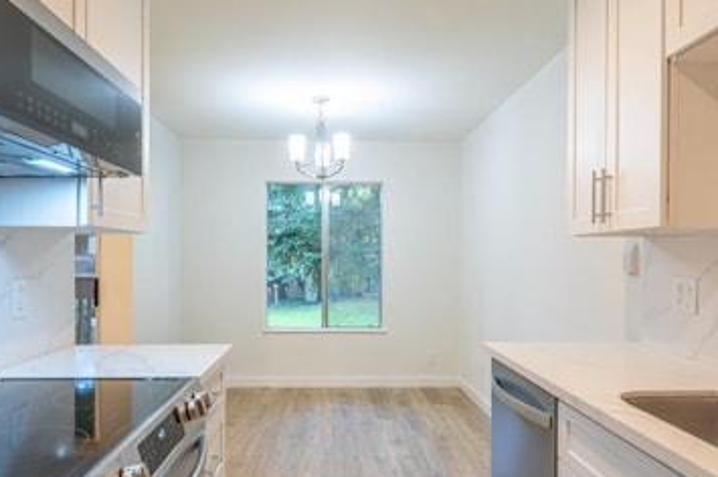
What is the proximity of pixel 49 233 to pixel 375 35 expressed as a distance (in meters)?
1.86

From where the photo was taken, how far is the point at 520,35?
310cm

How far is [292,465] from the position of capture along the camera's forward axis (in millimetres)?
3631

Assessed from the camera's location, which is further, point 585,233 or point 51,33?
point 585,233

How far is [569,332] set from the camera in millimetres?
3343

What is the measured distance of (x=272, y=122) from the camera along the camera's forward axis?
16.6 ft

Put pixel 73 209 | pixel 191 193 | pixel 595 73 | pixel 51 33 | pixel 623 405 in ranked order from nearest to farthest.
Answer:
pixel 51 33 → pixel 623 405 → pixel 73 209 → pixel 595 73 → pixel 191 193

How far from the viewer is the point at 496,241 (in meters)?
4.74

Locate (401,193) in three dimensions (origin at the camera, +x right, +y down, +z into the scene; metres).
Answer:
(0.44, -0.46, 5.94)

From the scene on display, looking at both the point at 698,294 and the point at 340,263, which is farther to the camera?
the point at 340,263

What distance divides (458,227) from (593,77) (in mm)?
3821

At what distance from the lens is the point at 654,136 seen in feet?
5.78

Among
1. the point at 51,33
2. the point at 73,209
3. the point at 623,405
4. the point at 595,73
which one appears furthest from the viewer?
the point at 595,73

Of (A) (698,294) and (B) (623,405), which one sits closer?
(B) (623,405)

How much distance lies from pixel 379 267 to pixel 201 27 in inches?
137

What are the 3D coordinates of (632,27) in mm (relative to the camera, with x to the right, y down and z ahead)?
(895, -689, 1906)

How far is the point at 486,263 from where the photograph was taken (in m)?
5.02

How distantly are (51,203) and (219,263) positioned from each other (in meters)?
4.09

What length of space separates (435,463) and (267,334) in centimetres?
266

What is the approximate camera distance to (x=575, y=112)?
2.35m

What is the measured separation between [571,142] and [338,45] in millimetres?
1448

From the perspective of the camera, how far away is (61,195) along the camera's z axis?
1.84 m

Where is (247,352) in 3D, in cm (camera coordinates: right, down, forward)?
(-112, 116, 582)
